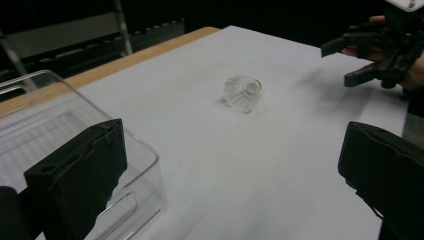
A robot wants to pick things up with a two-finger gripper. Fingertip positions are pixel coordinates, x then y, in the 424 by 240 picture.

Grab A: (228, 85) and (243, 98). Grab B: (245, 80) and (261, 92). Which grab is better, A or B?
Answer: A

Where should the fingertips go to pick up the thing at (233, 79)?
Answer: [[217, 91], [266, 92]]

